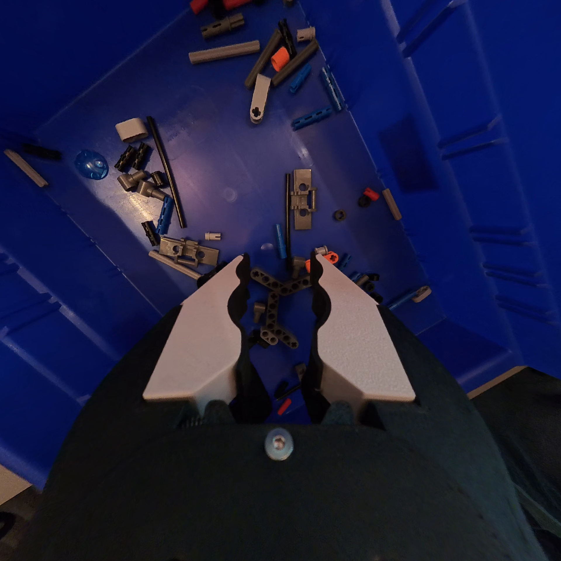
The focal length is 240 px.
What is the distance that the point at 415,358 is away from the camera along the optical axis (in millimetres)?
72

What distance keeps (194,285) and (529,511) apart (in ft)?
1.599

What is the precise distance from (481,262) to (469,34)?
4.04 inches

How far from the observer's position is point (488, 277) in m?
0.134

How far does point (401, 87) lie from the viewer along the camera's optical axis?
4.29 inches

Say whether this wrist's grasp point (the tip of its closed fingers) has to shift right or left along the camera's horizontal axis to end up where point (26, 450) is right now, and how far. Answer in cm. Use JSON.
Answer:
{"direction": "left", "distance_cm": 8.7}

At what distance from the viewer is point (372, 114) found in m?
0.133

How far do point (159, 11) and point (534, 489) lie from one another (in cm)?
53.4

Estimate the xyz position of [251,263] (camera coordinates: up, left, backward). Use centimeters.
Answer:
(1.2, 2.1, -16.9)

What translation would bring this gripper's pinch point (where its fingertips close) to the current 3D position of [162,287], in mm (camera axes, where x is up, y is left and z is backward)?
(-21, 84, -16)

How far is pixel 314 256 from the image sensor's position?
126mm

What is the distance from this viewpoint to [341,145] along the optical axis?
15.3 cm

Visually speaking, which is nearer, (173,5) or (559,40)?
(559,40)

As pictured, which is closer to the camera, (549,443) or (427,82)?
(427,82)

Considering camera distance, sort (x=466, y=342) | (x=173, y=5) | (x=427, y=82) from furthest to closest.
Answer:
(x=466, y=342) > (x=173, y=5) > (x=427, y=82)

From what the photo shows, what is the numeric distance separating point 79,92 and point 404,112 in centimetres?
17.3

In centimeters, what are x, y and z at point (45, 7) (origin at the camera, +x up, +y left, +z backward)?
(10.7, 9.2, -9.2)

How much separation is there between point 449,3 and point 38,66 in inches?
6.64

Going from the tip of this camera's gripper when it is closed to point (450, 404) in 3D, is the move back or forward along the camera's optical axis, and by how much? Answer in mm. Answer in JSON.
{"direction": "back", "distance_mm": 92}

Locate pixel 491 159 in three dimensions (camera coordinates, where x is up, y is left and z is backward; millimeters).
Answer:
(49, -86, -96)

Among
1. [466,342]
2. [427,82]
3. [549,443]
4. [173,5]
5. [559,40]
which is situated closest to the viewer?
[559,40]

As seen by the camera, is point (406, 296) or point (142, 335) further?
point (406, 296)

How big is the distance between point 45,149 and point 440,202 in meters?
0.224

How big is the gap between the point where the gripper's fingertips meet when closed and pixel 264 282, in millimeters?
25

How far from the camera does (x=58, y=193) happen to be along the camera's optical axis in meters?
0.144

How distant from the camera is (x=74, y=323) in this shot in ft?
0.383

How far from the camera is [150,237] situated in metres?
0.152
